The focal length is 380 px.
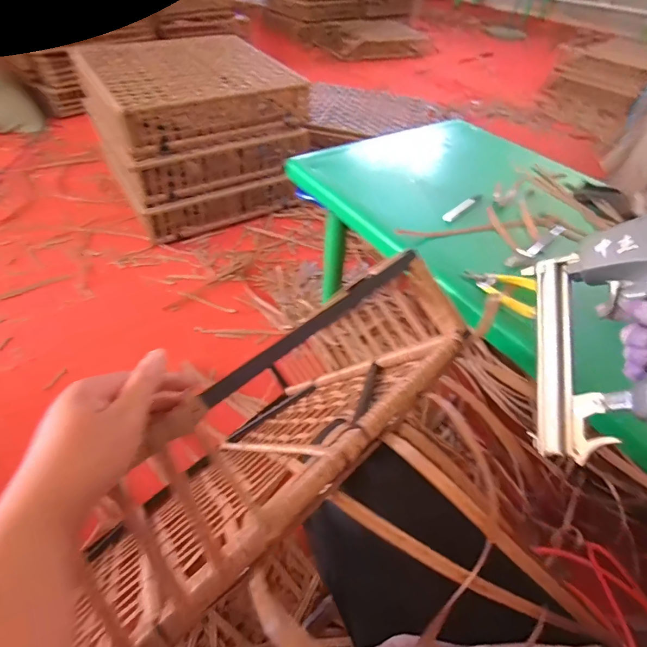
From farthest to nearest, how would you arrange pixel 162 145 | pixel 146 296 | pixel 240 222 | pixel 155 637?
1. pixel 240 222
2. pixel 146 296
3. pixel 162 145
4. pixel 155 637

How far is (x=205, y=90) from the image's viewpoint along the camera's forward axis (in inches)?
48.40

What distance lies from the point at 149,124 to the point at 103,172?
855mm

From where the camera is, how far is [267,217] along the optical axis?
161.3 cm

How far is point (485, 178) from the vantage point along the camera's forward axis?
0.854 meters

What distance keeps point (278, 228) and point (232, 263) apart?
32.2cm

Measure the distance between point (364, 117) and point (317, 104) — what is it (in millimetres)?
267

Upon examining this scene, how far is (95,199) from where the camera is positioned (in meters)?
1.691

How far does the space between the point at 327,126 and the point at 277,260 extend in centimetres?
101.2

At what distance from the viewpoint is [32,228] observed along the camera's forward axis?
1.546 meters

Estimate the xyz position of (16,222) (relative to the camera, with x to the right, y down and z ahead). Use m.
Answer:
(-1.252, -0.411, 1.569)

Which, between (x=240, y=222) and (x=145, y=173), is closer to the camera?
(x=145, y=173)

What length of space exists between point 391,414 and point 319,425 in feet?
0.672

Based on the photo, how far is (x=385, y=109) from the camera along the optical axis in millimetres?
2133

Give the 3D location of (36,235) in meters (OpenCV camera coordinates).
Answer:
(-1.130, -0.347, 1.512)

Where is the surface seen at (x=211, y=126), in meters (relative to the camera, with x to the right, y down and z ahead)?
(-0.375, -0.660, 1.291)

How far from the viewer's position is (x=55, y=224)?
5.120ft

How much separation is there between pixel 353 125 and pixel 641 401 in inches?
80.28

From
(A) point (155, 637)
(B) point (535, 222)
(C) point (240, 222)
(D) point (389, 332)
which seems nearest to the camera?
(A) point (155, 637)

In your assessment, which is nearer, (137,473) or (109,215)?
(137,473)

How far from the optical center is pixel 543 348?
0.414m

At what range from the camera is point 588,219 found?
76.0 cm

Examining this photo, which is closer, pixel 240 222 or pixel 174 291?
pixel 174 291
